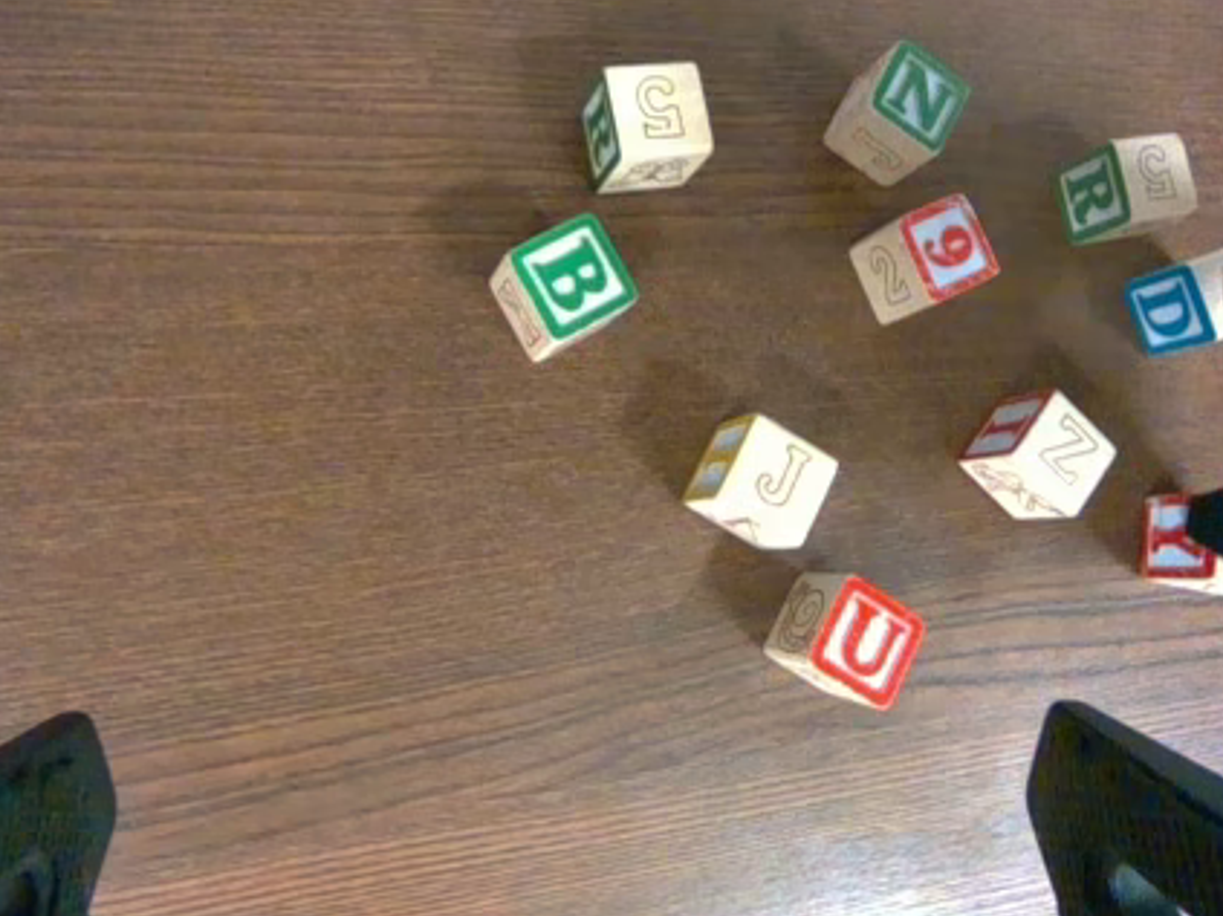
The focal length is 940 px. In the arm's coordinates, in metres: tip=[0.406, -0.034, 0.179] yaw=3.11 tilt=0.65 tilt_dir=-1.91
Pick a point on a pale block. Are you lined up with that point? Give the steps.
Pale block: pixel (1042, 455)
Going straight down, the gripper lands at: (426, 641)
Gap right in the picture ≈ 0.194 m
Gap up in the picture ≈ 0.060 m
Picture right, in the arm's axes = (cos(yaw), sin(yaw)) = (cos(3.11), sin(3.11)) = (-1.000, 0.032)
Picture up, in the arm's axes = (-sin(yaw), cos(yaw)) = (-0.032, -1.000)
Move = gap right · picture right + gap up · picture up = 0.194 · (-1.000, 0.032) + 0.060 · (-0.032, -1.000) = (-0.196, -0.054) m
New position = tip + move = (0.406, -0.034) + (-0.196, -0.054) = (0.210, -0.088) m
Distance to move = √((-0.196)² + (-0.054)²) = 0.203 m
Lined up (within 0.02 m)? 0.203 ≥ 0.02, so no
